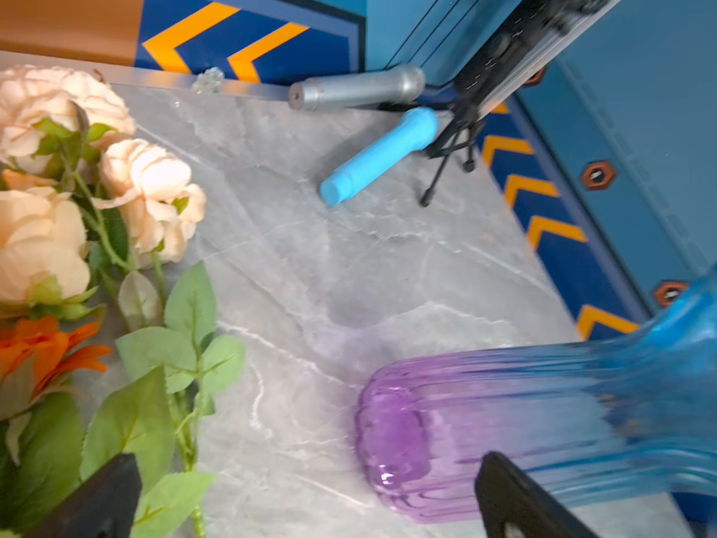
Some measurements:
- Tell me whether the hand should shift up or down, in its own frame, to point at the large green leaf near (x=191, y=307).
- Move down.
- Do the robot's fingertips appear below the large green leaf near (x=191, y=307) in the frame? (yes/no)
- Yes.
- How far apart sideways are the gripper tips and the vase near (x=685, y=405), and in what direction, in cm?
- Approximately 13.9 centimeters to the right.
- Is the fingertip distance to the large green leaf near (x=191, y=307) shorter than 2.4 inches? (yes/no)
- no
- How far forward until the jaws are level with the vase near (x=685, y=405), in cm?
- I'd say 3.3 centimeters.
